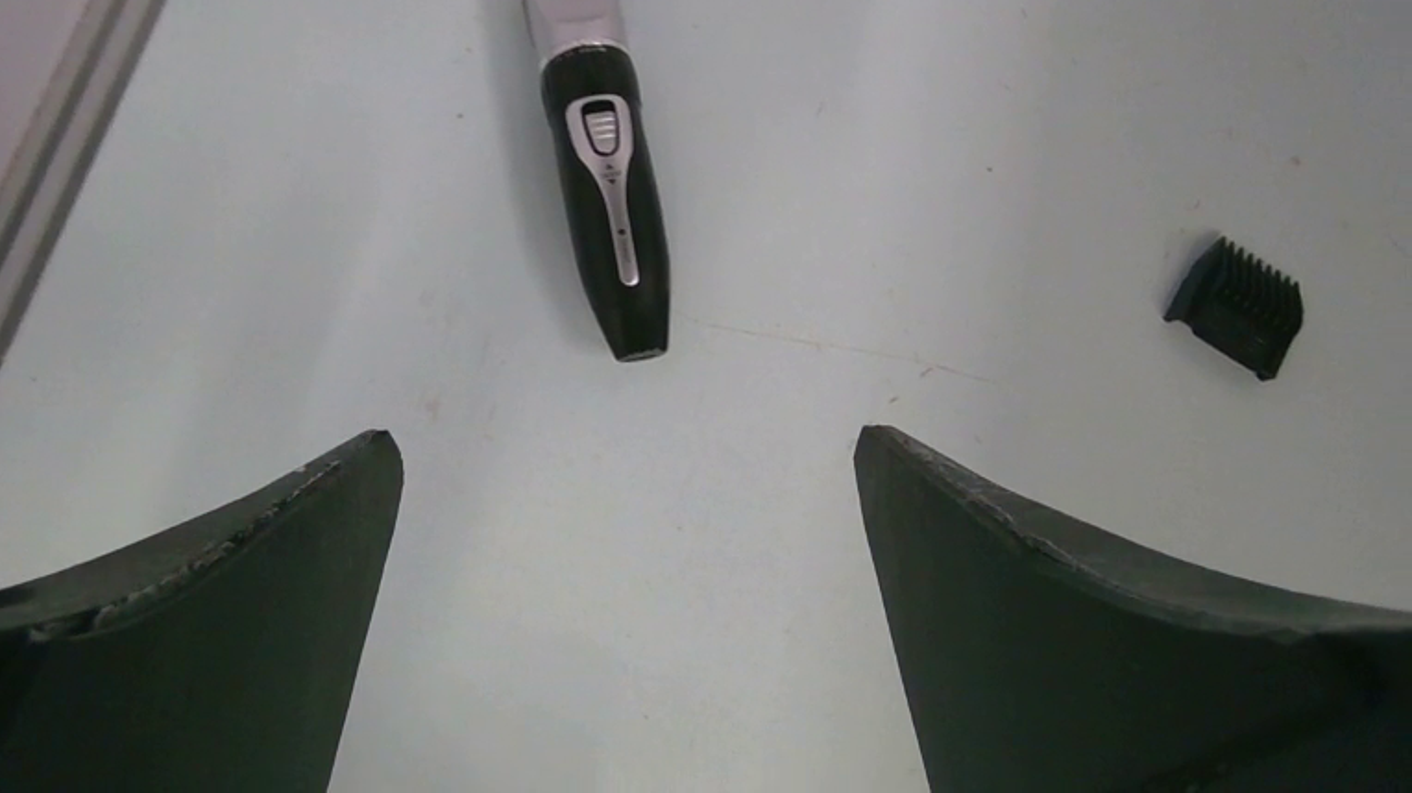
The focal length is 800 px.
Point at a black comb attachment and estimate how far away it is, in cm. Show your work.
Position in the image: (1235, 302)
Opposite edges: (1189, 274), (1292, 339)
Apparent size = sqrt((1292 - 1189)**2 + (339 - 274)**2) = 122 px
Actual size ~ 5.1 cm
Depth = focal length * actual size / apparent size = 800 * 5.1 / 122 = 33.4 cm
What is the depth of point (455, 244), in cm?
33.7
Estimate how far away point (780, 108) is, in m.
0.359
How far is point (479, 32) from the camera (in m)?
0.358
